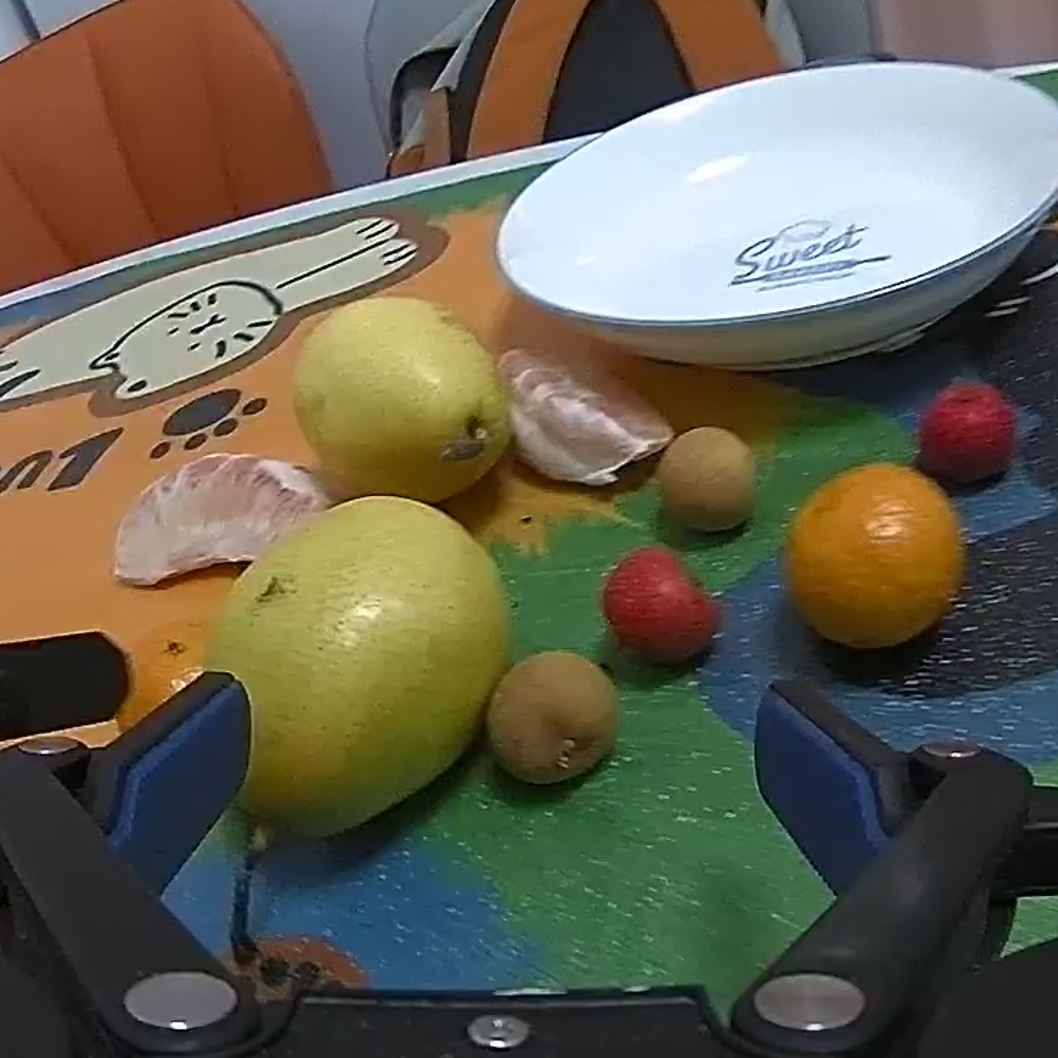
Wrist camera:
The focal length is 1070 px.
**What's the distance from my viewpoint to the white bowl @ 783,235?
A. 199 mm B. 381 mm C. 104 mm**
B

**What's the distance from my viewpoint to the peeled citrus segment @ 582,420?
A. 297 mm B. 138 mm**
A

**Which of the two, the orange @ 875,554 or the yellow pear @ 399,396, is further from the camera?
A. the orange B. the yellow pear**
B

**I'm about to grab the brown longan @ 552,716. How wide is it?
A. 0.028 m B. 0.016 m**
A

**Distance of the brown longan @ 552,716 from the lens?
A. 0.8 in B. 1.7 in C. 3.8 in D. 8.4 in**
D

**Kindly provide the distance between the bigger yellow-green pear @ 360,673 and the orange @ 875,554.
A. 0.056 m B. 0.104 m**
B

